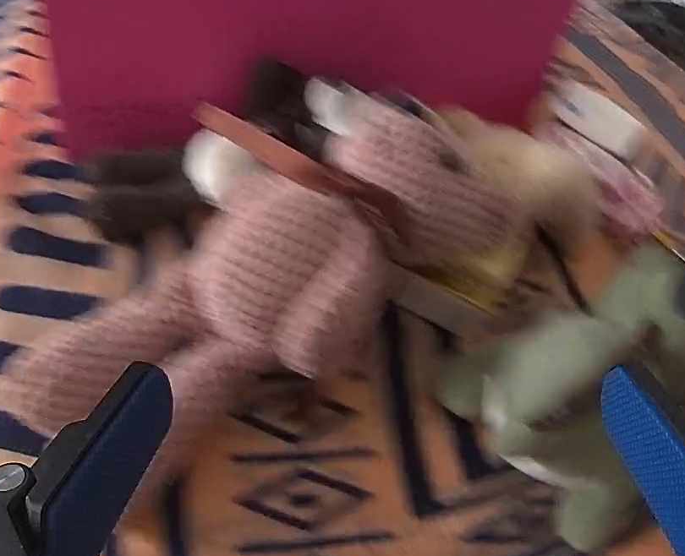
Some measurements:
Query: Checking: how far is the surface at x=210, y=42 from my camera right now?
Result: The camera is 22.5 centimeters from the surface at x=210, y=42.
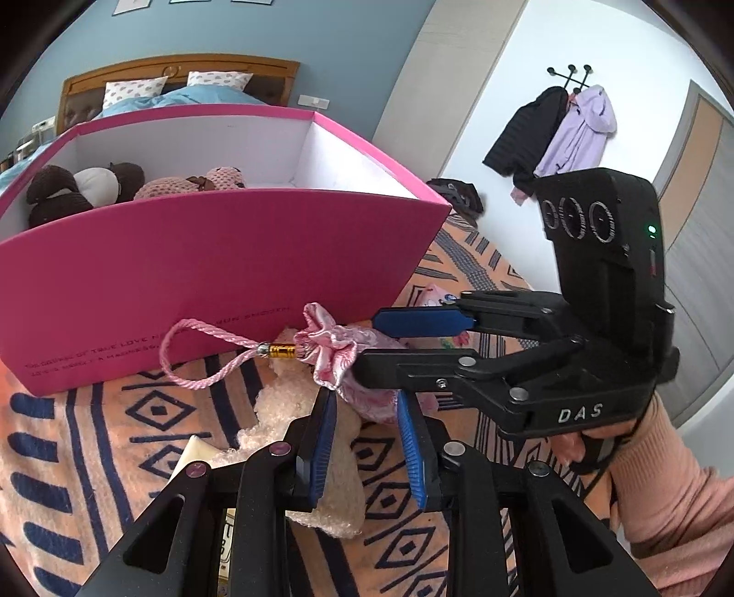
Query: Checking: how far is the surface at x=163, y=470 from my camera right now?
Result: The camera is 10.0 centimeters from the surface at x=163, y=470.
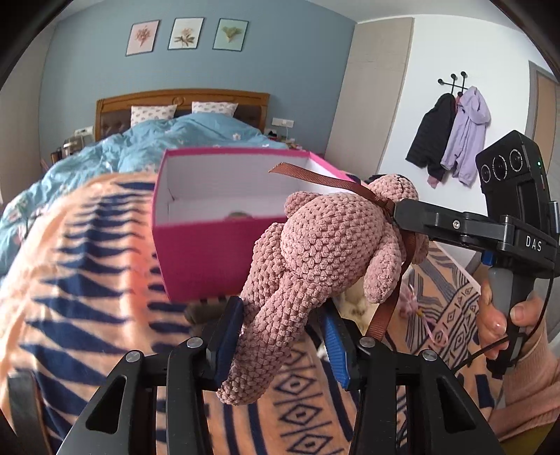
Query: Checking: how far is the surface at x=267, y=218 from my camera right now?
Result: The camera is 19.4 centimeters from the surface at x=267, y=218.
